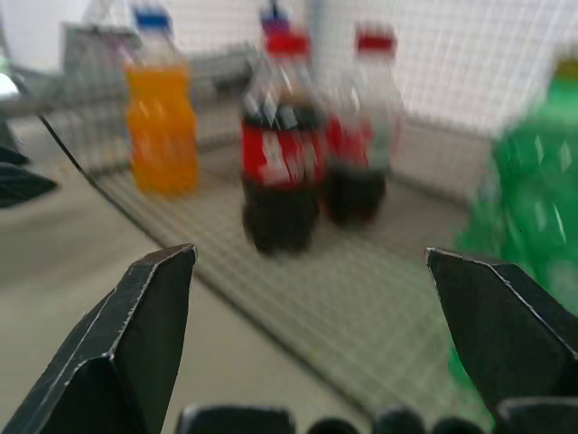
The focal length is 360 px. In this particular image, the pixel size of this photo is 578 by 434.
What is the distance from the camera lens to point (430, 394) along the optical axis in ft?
0.640

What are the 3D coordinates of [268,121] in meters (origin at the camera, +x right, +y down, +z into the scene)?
(-0.010, -0.063, 0.234)

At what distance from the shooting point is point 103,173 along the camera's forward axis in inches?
15.34

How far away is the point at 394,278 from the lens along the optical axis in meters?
0.275

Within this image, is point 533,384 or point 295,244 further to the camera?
point 295,244

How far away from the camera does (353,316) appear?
24.0 cm

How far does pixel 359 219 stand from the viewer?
337 mm

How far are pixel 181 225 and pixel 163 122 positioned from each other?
0.095 m

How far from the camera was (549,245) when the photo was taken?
0.439 feet

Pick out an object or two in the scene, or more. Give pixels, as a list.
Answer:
- green bottle (524,207)

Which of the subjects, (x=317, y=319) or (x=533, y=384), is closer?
(x=533, y=384)

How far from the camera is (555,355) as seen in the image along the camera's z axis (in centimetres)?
5.9

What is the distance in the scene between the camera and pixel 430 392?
0.196 metres

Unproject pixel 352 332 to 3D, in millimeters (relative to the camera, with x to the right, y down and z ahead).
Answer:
(44, 73, 227)

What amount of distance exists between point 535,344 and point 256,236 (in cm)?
22.3

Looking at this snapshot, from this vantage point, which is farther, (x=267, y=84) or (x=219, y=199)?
(x=219, y=199)

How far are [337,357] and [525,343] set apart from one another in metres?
0.158

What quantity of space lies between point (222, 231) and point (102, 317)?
253mm
